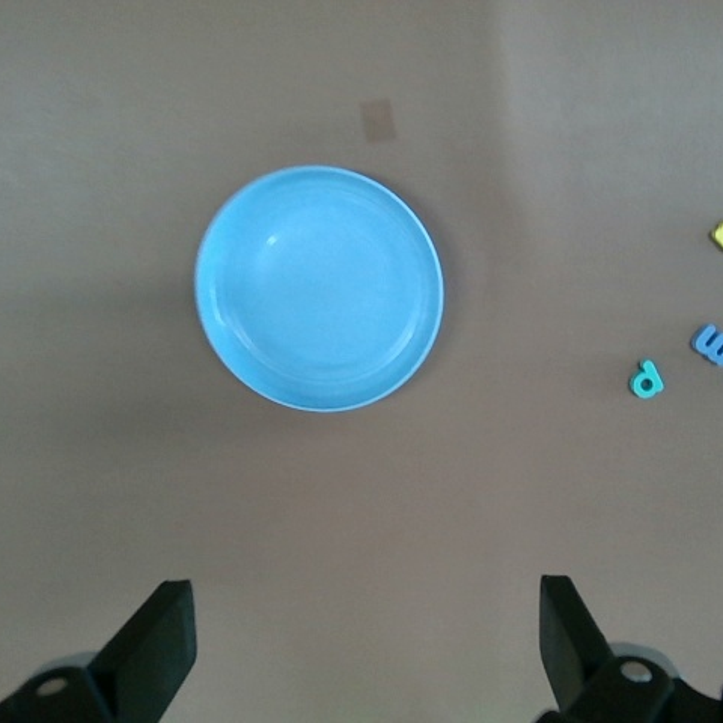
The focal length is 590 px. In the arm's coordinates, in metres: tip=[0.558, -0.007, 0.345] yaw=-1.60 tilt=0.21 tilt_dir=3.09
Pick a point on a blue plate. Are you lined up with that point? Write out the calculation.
Blue plate: at (320, 274)
Going straight down, the gripper lands at: (395, 321)
Error right in the picture ≈ -0.062 m
Error up in the picture ≈ 0.040 m
Picture right, in the arm's axes = (cos(yaw), sin(yaw)) = (cos(-1.60), sin(-1.60)) = (-0.029, -1.000)
Picture up, in the arm's axes = (-sin(yaw), cos(yaw)) = (1.000, -0.029)
Move = error right * picture right + error up * picture up = -0.062 * (-0.029, -1.000) + 0.040 * (1.000, -0.029) = (0.042, 0.061) m
New position = tip + move = (0.558, -0.007) + (0.042, 0.061) = (0.600, 0.054) m
Length of the move = sqrt(0.042^2 + 0.061^2) = 0.074 m
Lined up (within 0.02 m)? 0.074 >= 0.02, so no
